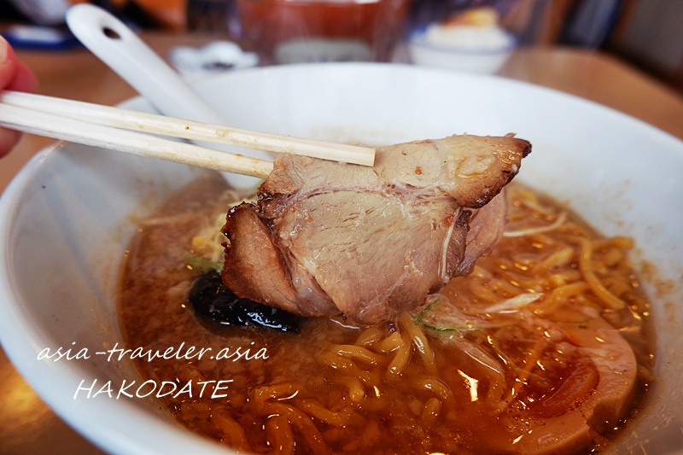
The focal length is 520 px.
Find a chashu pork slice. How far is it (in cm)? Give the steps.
Pixel: (370, 227)
Edges: (222, 273), (529, 150)
Size in the image = sqrt((529 - 222)^2 + (273 - 150)^2) = 331 px
Physical size: about 9.3 cm
Depth = focal length * physical size / size in the image = 520 * 9.3 / 331 = 14.6 cm
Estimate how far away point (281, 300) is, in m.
0.153
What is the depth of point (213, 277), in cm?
18.3
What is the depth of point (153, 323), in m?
0.167
